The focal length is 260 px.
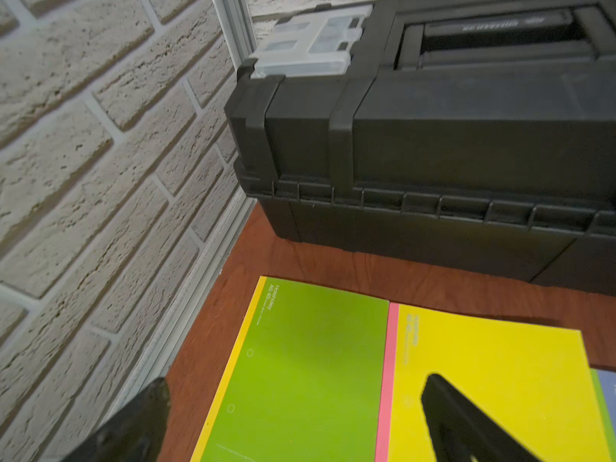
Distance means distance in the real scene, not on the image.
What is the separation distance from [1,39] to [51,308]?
20.9 cm

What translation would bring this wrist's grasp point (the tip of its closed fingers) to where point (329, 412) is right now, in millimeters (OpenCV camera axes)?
(21, 97, 131)

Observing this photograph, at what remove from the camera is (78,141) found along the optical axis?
238 millimetres

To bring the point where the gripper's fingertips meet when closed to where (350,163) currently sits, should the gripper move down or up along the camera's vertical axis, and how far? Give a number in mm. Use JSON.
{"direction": "up", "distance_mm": 101}

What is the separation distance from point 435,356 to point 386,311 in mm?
55

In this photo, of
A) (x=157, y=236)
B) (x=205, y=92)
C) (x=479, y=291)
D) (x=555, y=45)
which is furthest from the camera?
(x=205, y=92)

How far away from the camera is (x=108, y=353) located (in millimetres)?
294

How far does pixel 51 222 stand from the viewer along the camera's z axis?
0.748ft

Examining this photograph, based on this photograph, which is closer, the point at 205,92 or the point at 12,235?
the point at 12,235

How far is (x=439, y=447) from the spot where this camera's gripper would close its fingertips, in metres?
0.048

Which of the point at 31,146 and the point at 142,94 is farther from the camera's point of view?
the point at 142,94

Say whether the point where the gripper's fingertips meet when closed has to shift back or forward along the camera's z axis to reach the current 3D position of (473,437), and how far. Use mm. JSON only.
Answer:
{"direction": "back", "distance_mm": 27}

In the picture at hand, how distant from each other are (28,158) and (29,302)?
0.387 feet

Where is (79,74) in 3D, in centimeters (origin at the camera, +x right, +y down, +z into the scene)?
(-20.8, -13.3, 23.1)

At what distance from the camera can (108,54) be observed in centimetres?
25.1

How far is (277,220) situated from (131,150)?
0.586 ft

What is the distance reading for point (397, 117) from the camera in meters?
0.172

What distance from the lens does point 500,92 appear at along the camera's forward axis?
159 millimetres

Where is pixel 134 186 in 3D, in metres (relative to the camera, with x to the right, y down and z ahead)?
(-0.201, -0.048, 0.296)

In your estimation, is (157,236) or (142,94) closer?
(142,94)

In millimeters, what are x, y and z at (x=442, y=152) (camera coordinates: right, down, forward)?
(92, -50, 180)

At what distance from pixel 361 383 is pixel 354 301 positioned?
73 millimetres

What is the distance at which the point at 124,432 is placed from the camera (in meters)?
0.066

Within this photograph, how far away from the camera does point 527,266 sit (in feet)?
0.782

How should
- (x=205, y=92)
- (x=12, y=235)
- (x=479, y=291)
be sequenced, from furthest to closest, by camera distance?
(x=205, y=92) > (x=479, y=291) > (x=12, y=235)

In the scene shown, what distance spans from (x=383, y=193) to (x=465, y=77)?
8.7cm

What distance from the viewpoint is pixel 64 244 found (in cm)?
24.0
